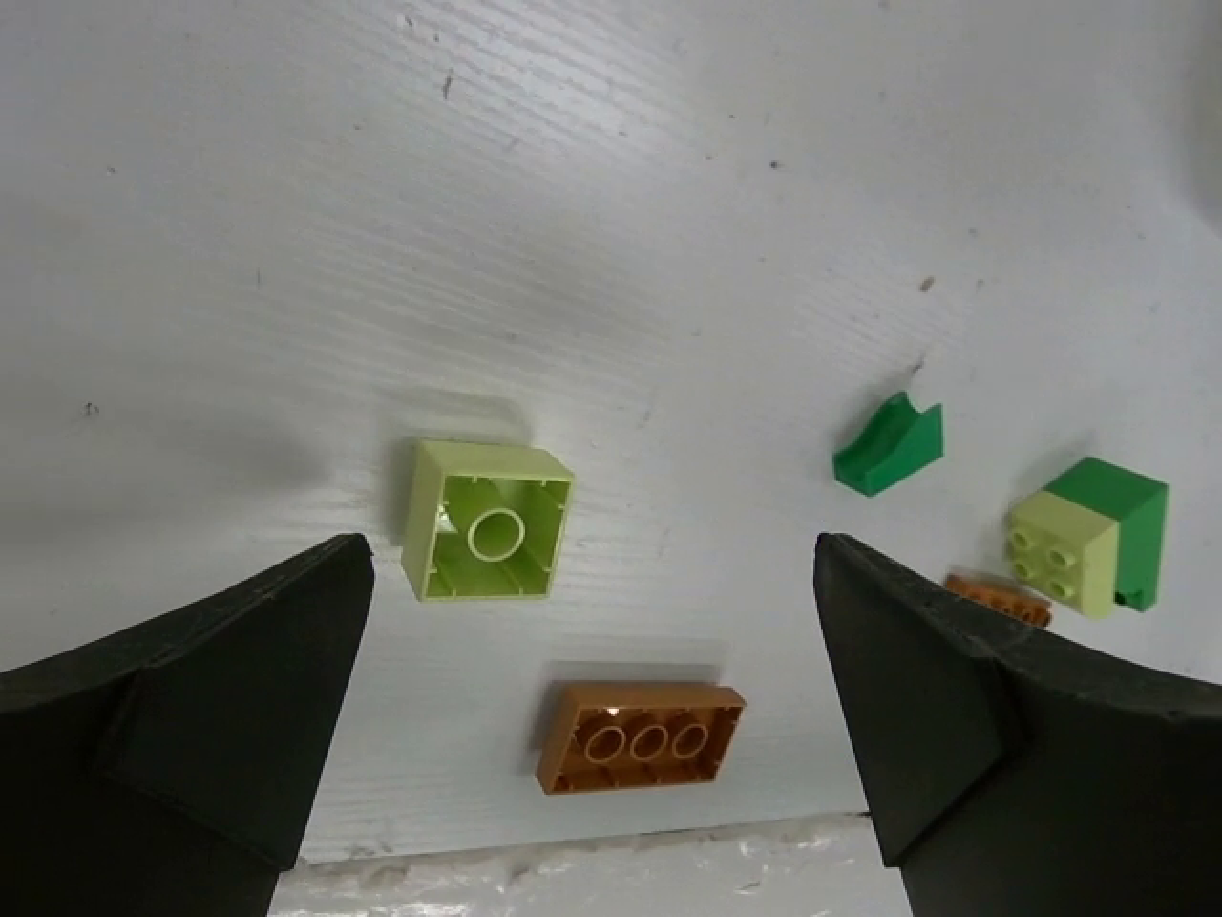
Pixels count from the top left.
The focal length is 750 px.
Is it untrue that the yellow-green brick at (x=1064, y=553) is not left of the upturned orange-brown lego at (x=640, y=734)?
No.

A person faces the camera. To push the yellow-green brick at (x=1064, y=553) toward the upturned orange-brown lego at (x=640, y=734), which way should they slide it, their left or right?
Right.

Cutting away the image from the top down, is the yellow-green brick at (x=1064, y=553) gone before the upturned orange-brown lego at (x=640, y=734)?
Yes.

